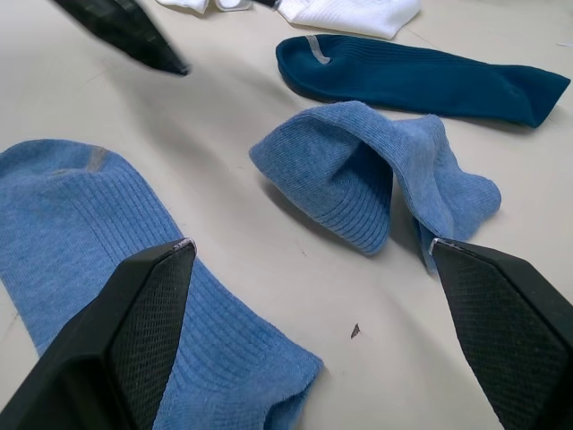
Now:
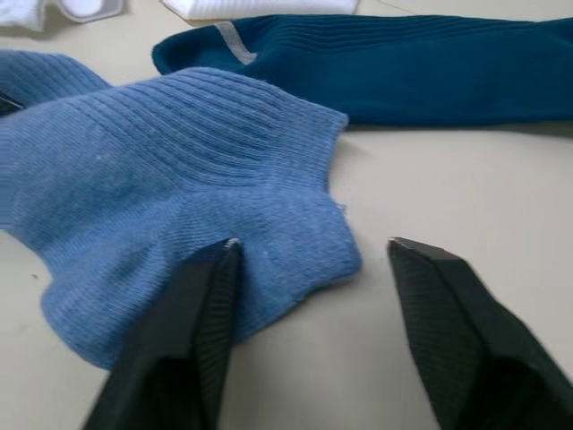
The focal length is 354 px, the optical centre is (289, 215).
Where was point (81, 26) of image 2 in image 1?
[224, 13]
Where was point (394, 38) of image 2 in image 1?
[410, 60]
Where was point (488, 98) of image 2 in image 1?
[451, 103]
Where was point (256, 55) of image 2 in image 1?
[329, 59]
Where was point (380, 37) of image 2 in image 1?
[403, 58]
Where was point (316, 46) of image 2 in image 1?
[365, 56]
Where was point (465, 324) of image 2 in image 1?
on the gripper
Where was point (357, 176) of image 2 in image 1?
hidden
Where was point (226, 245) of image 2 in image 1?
on the gripper
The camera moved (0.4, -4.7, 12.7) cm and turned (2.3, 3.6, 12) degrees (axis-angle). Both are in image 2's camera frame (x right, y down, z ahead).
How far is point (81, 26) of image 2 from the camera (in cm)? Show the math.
In image 1: (224, 13)
Lens distortion: small
With the camera's turn undone = (224, 13) rotated by (-2.3, -3.6, -12) degrees = (163, 48)
Shift in x = 163 - 81 = 82 px
Pixels from centre = 163 - 289 = -126 px
Depth = (focal length * move right - pixels from centre * move ahead) / shift = (354 * 0.4 - (-126) * 12.7) / 82 = (141.6 - (-1600.2)) / 82 = 1741.8 / 82 = 21.2 cm
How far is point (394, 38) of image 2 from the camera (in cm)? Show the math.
In image 1: (410, 60)
Lens distortion: small
With the camera's turn undone = (410, 60) rotated by (-2.3, -3.6, -12) degrees = (352, 60)
Shift in x = 352 - 394 = -42 px
Pixels from centre = 352 - 289 = 63 px
Depth = (focal length * move right - pixels from centre * move ahead) / shift = (354 * 0.4 - 63 * 12.7) / (-42) = (141.6 - 800.1) / (-42) = -658.5 / (-42) = 15.7 cm
